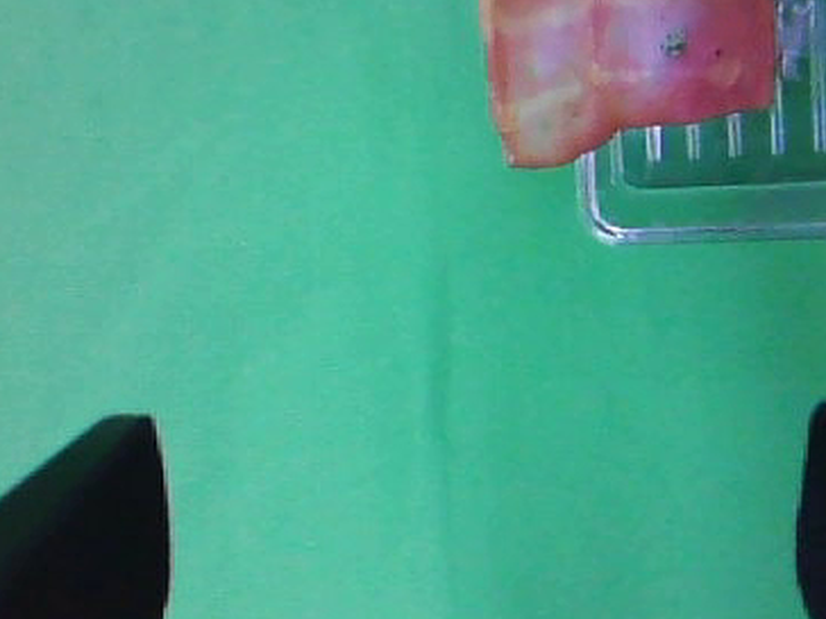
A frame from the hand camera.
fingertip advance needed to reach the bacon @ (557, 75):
129 millimeters
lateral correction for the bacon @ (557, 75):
right
